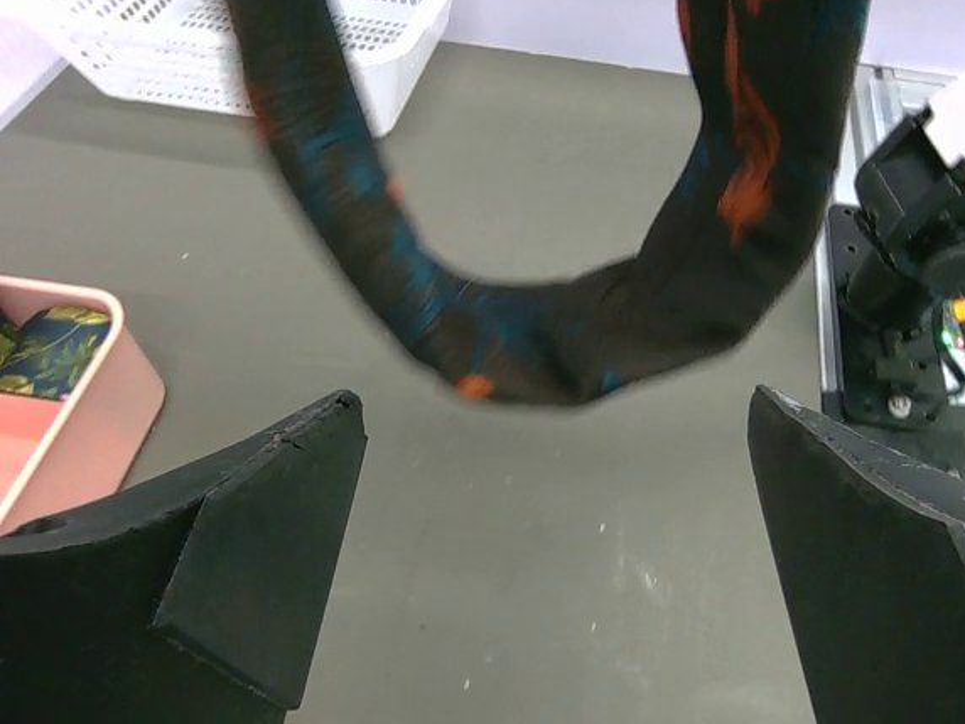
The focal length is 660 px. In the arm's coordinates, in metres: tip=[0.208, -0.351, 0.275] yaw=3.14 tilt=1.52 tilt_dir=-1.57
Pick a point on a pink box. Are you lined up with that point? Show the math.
Pink box: at (70, 453)
Going straight down, the gripper lands at: (553, 645)
Gap right in the picture ≈ -0.251 m
Gap up in the picture ≈ 0.074 m
Picture right, in the arm's axes = (cos(yaw), sin(yaw)) = (cos(3.14), sin(3.14)) = (-1.000, 0.002)
Picture up, in the arm's axes = (-sin(yaw), cos(yaw)) = (-0.002, -1.000)
Move = gap right × picture right + gap up × picture up = -0.251 × (-1.000, 0.002) + 0.074 × (-0.002, -1.000) = (0.251, -0.075) m
Target = tip + move = (0.208, -0.351) + (0.251, -0.075) = (0.459, -0.426) m
Length of the move = √(0.251² + (-0.075)²) = 0.262 m
Lined up (within 0.02 m)? 0.262 ≥ 0.02, so no
